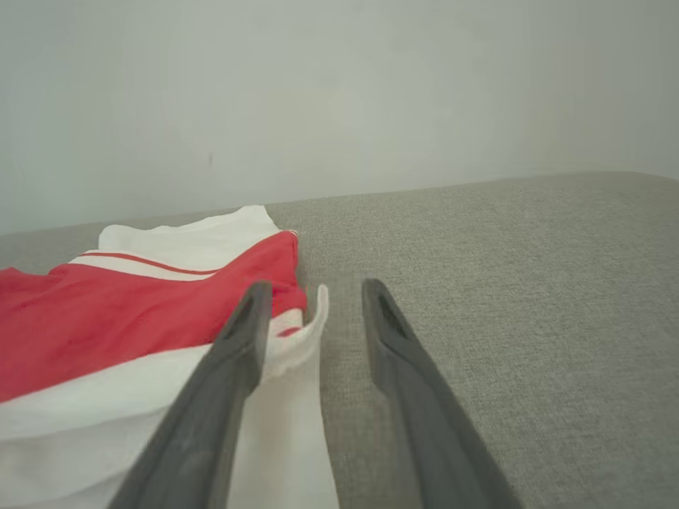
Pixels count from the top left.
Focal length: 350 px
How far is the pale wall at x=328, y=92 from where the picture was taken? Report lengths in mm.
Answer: 408 mm
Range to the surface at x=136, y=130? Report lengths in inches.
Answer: 16.4 in
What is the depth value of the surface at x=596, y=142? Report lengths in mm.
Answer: 447 mm
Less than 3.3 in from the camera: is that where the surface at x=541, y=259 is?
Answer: No
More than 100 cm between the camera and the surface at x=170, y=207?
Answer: No
